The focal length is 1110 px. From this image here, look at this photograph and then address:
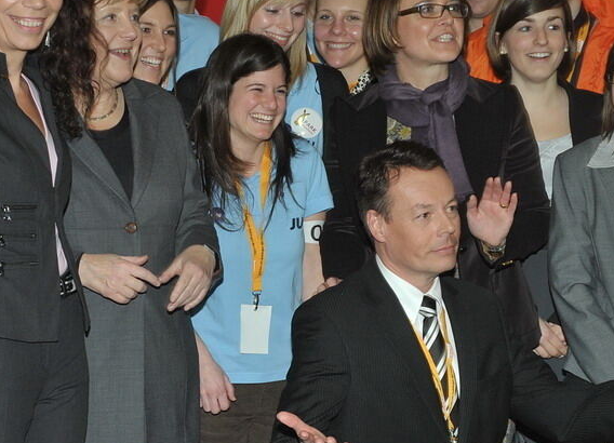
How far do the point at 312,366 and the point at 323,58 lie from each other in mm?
2083

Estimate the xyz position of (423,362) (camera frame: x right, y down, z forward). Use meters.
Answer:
(0.29, 0.35, 2.79)

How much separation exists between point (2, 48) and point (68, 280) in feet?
1.94

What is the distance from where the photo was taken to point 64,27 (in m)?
2.92

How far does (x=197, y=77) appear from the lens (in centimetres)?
384

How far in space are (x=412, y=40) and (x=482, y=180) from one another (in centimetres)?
54

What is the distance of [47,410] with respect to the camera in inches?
104

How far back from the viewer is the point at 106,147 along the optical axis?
10.3 feet

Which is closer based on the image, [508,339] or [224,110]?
[508,339]

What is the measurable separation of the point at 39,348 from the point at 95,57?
86 centimetres

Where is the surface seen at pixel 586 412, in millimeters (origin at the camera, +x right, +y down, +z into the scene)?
(719, 491, 2866)

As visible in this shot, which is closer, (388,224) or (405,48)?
(388,224)

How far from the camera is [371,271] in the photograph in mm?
2902

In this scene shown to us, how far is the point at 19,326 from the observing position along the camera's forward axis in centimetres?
252

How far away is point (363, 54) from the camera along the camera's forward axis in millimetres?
4544

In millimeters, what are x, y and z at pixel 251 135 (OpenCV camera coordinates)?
(-180, -277, 3573)

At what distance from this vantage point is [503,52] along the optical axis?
13.2ft

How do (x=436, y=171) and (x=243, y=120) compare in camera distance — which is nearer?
(x=436, y=171)

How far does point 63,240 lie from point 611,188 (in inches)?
66.8

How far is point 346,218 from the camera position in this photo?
12.1 ft

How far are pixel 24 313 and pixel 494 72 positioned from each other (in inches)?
88.1
